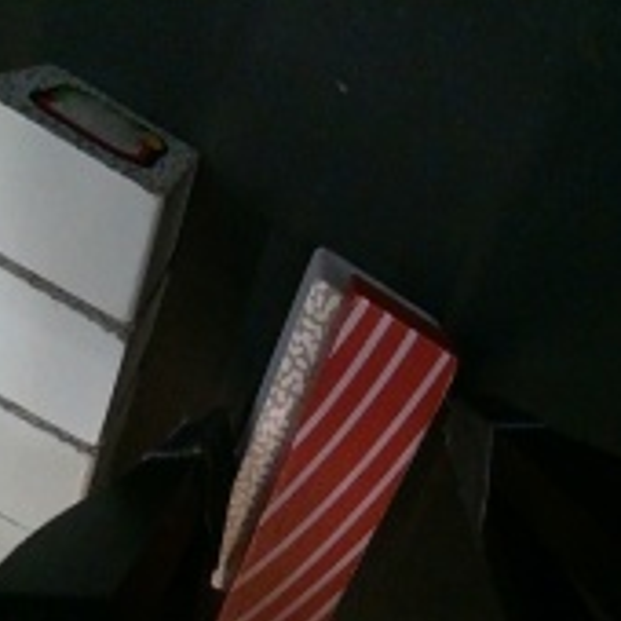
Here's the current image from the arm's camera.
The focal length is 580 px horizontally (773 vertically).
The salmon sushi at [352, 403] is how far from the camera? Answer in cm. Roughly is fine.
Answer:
13 cm.
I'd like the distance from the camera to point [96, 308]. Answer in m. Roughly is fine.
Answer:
The camera is 0.12 m from point [96, 308].
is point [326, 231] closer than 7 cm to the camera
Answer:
nope
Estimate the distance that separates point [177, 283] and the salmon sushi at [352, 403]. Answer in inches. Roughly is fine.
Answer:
About 2 in apart.
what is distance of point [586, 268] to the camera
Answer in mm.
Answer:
It's roughly 149 mm from the lens.
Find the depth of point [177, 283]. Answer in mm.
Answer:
Estimated at 157 mm.
